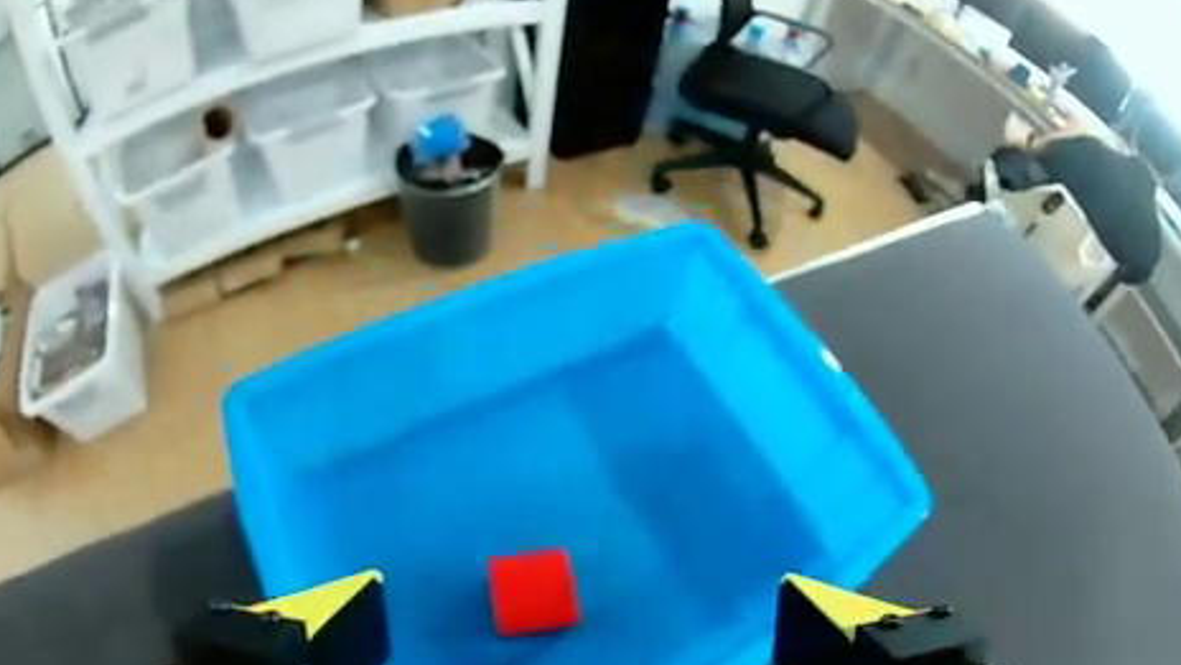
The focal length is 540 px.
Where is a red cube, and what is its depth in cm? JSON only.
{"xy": [535, 587], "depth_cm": 18.5}
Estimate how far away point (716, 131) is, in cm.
161.8
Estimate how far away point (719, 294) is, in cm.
24.9
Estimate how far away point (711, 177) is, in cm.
160.4
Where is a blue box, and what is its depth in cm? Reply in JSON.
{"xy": [357, 386], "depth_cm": 19.8}
